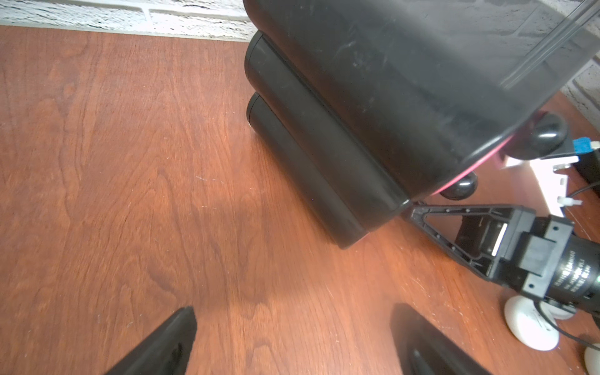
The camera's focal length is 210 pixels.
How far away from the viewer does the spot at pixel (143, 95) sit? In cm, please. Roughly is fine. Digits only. 29
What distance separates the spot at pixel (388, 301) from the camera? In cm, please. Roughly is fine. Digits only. 23
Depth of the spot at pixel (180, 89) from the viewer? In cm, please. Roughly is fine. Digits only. 31
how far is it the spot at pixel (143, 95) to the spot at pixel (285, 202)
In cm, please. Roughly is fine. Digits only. 24
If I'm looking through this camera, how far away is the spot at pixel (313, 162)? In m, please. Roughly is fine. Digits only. 0.20
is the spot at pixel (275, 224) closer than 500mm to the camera Yes
